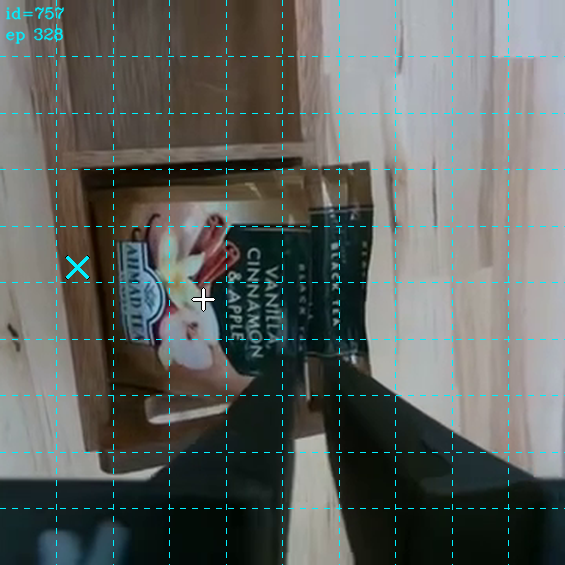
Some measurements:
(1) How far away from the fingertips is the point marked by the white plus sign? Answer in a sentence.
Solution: The separation between the fingertips and the point marked by the white plus sign measures 1.9 inches.
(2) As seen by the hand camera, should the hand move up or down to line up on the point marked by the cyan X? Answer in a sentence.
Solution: Judging by the wrist camera, the tool tip reaches alignment with the point marked by the cyan X by moving up.
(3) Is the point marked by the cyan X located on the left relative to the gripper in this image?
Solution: yes
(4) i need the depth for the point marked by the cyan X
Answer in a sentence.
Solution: In this image, the depth of the point marked by the cyan X is roughly 5.5 inches.
